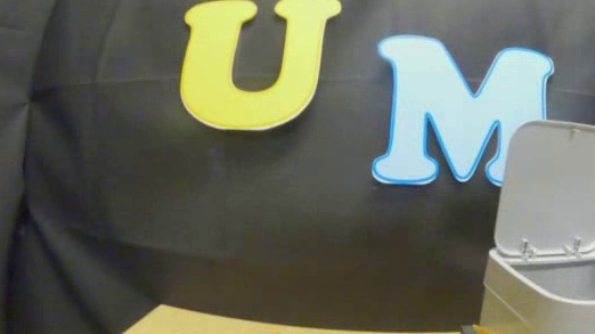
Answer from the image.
- Depth of the bin at (579, 309) from the viewer (cm)? Digits only. Don't guess: give "null" if it isn't shown.
= 24.5
